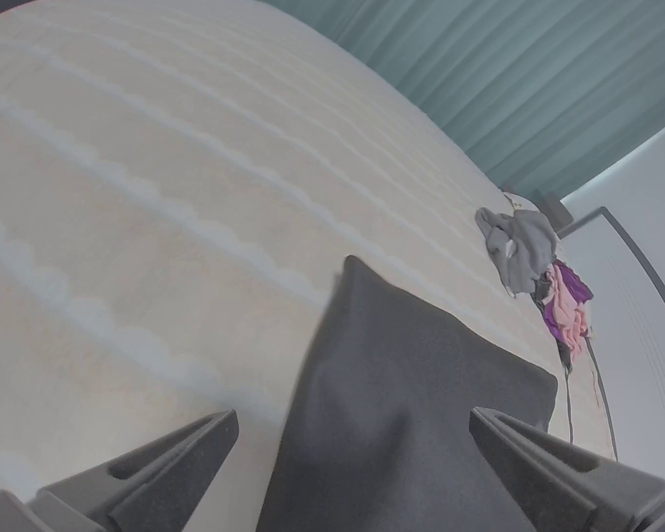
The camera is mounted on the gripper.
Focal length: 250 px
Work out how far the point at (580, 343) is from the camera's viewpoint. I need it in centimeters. 46.0 centimeters.
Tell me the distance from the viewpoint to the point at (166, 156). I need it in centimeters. 16.0 centimeters.
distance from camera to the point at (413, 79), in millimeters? 1194 millimeters.
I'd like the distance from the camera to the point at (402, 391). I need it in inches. 5.2 inches.
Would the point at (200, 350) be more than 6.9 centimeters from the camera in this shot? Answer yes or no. Yes.
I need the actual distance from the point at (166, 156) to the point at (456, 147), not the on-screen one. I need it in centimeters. 112.1 centimeters.
